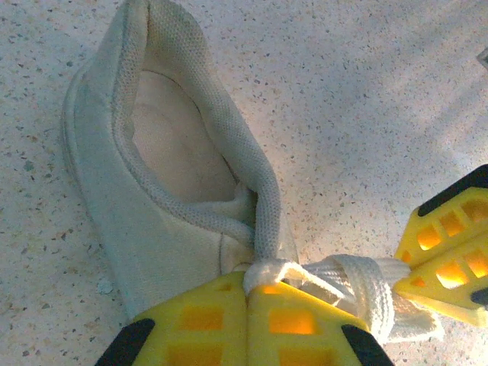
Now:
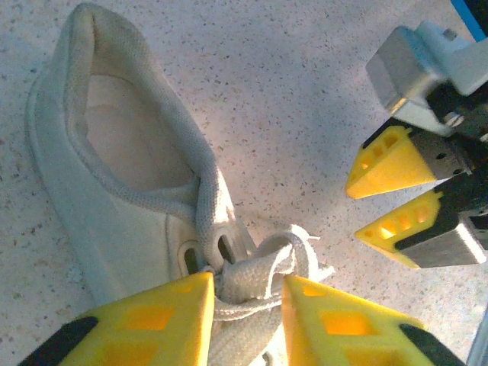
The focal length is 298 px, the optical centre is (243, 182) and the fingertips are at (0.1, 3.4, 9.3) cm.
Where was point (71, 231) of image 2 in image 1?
[105, 239]
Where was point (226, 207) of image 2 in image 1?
[285, 229]
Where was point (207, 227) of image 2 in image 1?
[268, 252]
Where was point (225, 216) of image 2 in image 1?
[284, 239]
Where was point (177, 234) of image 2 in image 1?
[231, 256]
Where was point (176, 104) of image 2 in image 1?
[230, 108]
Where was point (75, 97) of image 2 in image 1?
[124, 96]
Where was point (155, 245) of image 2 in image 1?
[207, 267]
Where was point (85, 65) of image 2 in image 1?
[137, 61]
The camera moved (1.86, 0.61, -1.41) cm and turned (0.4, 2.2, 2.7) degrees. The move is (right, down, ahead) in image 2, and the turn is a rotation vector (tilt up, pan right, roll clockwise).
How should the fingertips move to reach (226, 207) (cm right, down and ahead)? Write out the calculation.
Match in image 1: (285, 229)
Lens distortion: small
Corrected for the turn = (285, 229) rotated by (-0.4, -2.2, -2.7) degrees = (276, 229)
Disparity in x = 276 - 226 = 50 px
Pixels from centre = 276 - 243 = 33 px
Depth = (focal length · move right - pixels from centre · move ahead) / disparity = (298 · 1.86 - 33 · (-1.41)) / 50 = (554.28 - (-46.53)) / 50 = 600.81 / 50 = 12.0 cm
Right of the camera = (x - centre x) · depth / focal length = (226 - 243) · 12.0 / 298 = -0.7 cm
Down from the camera = (y - centre y) · depth / focal length = (207 - 182) · 12.0 / 298 = 1.0 cm
From the fingertips = (right, down, depth) - fingertips = (-0.7, 1.0, 12.0) - (0.1, 3.4, 9.3) = (-0.8, -2.4, 2.7) cm
Would the fingertips close on that exact spot? no
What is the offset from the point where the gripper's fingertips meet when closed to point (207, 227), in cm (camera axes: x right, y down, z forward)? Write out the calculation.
Match in image 1: (268, 252)
Lens distortion: small
Corrected for the turn = (268, 252) rotated by (-0.4, -2.2, -2.7) degrees = (260, 253)
Disparity in x = 260 - 207 = 53 px
Pixels from centre = 260 - 243 = 17 px
Depth = (focal length · move right - pixels from centre · move ahead) / disparity = (298 · 1.86 - 17 · (-1.41)) / 53 = (554.28 - (-23.97)) / 53 = 578.25 / 53 = 10.9 cm
Right of the camera = (x - centre x) · depth / focal length = (207 - 243) · 10.9 / 298 = -1.3 cm
Down from the camera = (y - centre y) · depth / focal length = (227 - 182) · 10.9 / 298 = 1.6 cm
From the fingertips = (right, down, depth) - fingertips = (-1.3, 1.6, 10.9) - (0.1, 3.4, 9.3) = (-1.4, -1.8, 1.6) cm
Would the fingertips close on that exact spot? no
